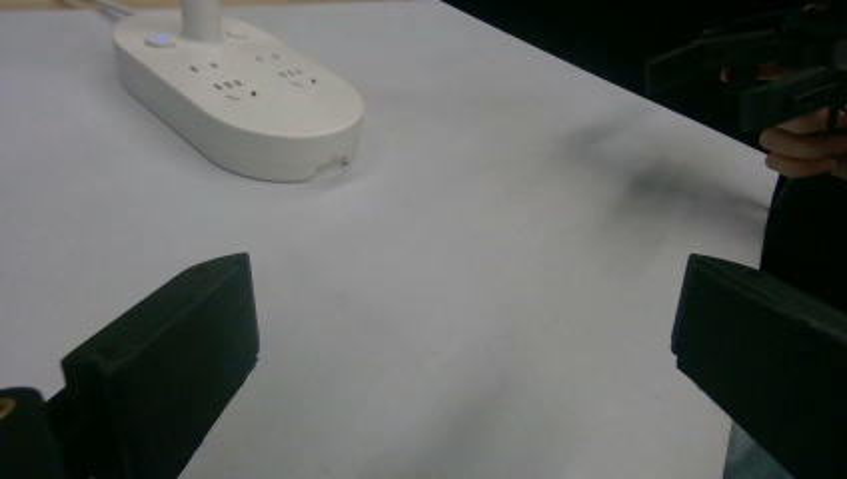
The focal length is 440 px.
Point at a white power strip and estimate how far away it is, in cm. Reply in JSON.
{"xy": [256, 104], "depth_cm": 23.8}
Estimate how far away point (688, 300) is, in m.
0.082
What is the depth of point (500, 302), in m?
0.217
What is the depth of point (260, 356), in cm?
16.5
